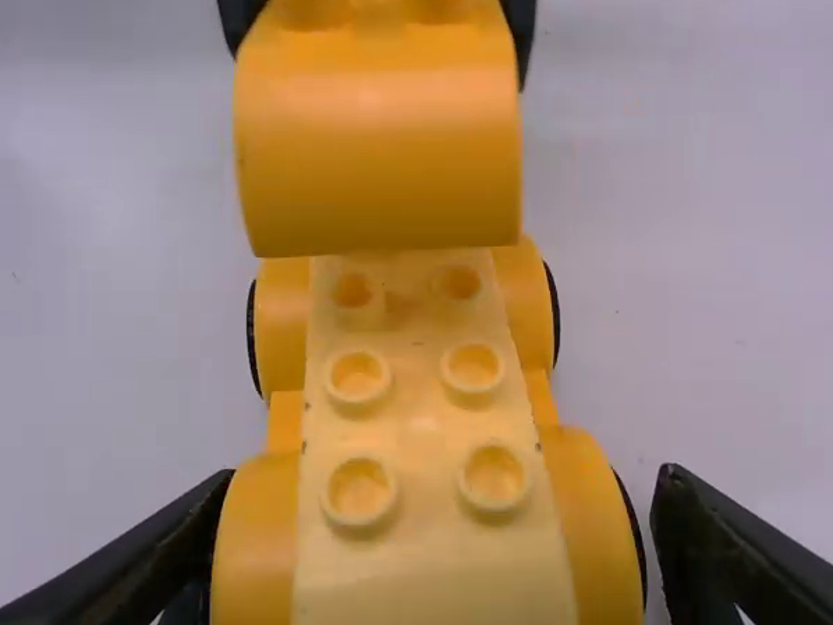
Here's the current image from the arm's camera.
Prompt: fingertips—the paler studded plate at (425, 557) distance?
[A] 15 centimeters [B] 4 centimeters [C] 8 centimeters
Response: B

